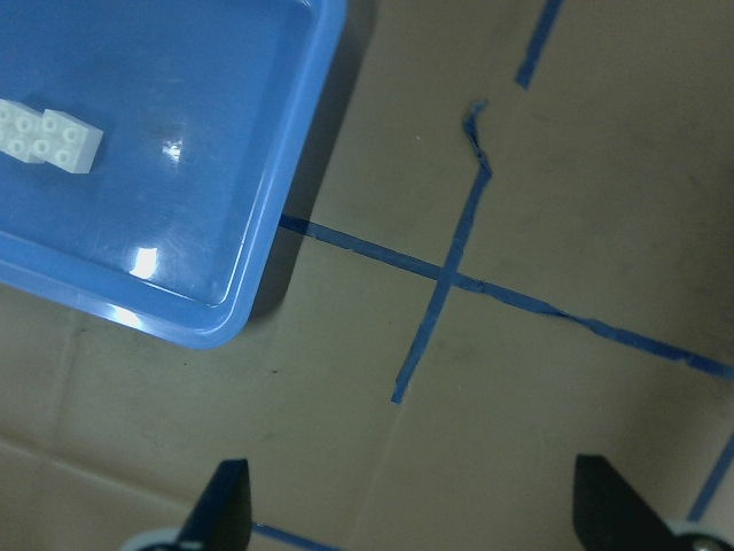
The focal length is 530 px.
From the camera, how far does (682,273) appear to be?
1.185 feet

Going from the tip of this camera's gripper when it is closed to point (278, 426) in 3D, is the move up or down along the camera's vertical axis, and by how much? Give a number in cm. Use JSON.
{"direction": "down", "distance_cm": 5.6}

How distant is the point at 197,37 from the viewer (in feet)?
1.16

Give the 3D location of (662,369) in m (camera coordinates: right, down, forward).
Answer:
(0.206, 0.066, 0.374)

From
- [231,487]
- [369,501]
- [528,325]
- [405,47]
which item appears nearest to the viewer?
[231,487]

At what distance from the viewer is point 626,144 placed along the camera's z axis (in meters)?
0.35

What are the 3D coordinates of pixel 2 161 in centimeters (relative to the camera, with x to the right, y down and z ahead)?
(-26.2, -8.2, 37.8)

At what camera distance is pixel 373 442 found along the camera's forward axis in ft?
1.31

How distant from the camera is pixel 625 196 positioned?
354 millimetres

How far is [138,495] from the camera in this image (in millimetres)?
422

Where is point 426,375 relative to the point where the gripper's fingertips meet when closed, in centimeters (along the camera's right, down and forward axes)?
(2.9, 1.5, 22.6)

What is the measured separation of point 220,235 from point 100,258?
0.300ft

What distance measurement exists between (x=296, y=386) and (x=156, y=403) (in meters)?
0.11

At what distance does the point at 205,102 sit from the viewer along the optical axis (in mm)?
360

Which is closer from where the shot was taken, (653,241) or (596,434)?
(653,241)

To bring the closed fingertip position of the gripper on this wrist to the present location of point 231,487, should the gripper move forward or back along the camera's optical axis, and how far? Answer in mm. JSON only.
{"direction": "back", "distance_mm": 31}

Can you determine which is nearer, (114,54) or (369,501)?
(114,54)

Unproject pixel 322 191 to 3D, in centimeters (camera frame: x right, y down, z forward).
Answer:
(-3.2, -5.8, 36.6)

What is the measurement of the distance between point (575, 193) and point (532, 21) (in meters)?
0.11

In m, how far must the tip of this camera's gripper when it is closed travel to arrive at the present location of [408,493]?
0.27

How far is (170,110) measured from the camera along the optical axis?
36.3 cm

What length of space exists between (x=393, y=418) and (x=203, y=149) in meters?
0.23

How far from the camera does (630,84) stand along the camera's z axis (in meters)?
0.34

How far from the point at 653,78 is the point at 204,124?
295 millimetres

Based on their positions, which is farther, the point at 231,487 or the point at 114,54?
the point at 114,54

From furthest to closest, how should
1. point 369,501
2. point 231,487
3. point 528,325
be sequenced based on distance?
point 369,501 → point 528,325 → point 231,487

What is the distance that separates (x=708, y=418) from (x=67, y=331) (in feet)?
1.55
